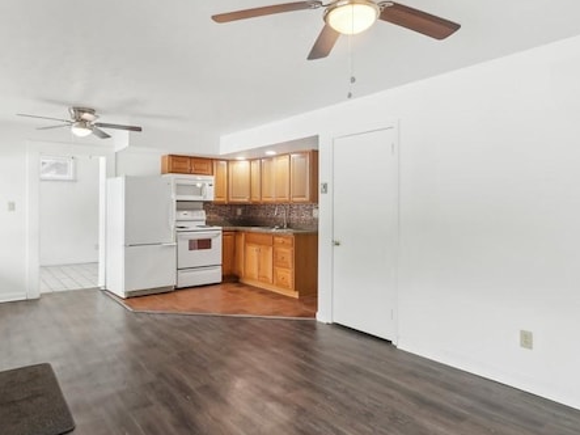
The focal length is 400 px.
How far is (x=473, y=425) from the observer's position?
2.44 metres

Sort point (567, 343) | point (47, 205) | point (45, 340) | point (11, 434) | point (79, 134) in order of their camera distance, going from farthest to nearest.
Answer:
point (47, 205) → point (79, 134) → point (45, 340) → point (567, 343) → point (11, 434)

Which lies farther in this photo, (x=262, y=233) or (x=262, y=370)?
(x=262, y=233)

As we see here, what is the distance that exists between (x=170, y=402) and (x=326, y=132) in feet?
9.96

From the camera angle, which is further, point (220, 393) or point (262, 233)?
point (262, 233)

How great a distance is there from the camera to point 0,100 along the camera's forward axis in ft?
13.2

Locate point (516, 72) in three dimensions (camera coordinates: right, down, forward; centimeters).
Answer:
(163, -105, 290)

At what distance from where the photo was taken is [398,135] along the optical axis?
3.65 m

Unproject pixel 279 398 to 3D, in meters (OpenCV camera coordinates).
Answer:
(-0.07, 1.20, 2.68)

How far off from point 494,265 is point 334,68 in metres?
1.95

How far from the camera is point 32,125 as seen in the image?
5.15m

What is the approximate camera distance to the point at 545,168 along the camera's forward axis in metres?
2.78

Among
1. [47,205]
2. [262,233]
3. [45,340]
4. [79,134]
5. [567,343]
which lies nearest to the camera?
[567,343]

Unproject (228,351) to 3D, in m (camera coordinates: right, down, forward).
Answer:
(-0.54, 1.17, 3.50)

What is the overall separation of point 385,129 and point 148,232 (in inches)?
140

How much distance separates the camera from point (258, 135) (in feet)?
18.2

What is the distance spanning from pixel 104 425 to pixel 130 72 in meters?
2.61

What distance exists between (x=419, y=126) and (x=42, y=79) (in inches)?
132

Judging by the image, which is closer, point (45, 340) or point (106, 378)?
point (106, 378)

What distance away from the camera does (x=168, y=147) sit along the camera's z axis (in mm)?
5911

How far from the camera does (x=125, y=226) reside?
5.35m

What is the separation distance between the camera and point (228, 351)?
350 cm

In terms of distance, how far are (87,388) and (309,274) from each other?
341cm
